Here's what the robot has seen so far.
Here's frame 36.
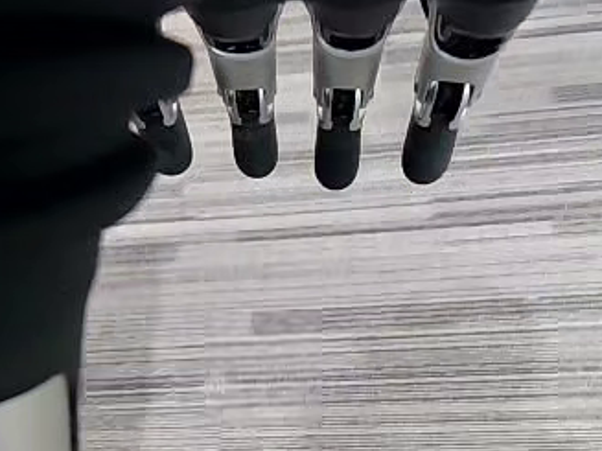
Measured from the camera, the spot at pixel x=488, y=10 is 0.09 metres away.
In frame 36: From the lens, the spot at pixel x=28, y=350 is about 0.07 metres away.
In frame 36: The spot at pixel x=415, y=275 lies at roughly 0.65 metres from the camera.
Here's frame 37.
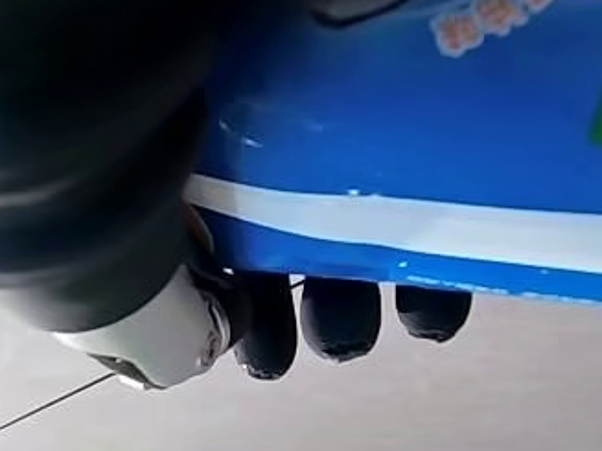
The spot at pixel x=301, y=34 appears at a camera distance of 0.08 metres.
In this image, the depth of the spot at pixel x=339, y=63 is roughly 0.08 metres.
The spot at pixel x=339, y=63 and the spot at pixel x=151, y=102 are 0.03 metres apart.
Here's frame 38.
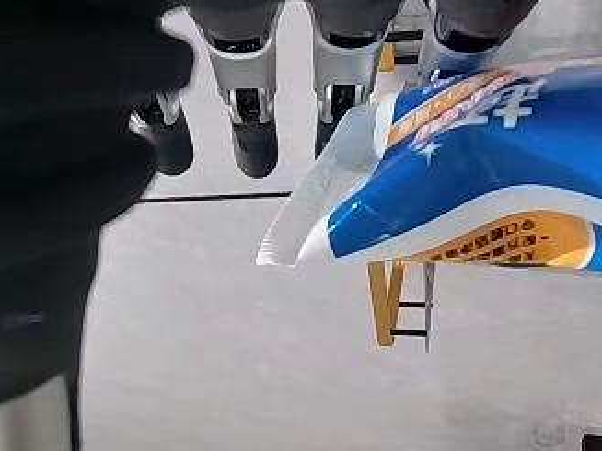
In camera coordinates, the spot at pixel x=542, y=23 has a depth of 0.53 metres.
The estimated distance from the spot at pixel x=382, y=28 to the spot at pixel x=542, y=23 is 0.44 metres.
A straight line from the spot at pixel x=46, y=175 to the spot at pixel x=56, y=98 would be 0.01 metres long.
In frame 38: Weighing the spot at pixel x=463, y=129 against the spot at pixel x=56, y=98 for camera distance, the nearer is the spot at pixel x=56, y=98.
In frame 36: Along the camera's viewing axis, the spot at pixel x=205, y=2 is 0.10 metres out.
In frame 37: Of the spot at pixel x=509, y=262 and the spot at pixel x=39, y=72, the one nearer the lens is the spot at pixel x=39, y=72.
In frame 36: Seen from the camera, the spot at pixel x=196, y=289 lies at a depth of 0.67 metres.
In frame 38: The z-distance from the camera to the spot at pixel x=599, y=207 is 0.11 metres.
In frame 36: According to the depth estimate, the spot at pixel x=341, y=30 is 0.14 metres from the camera.
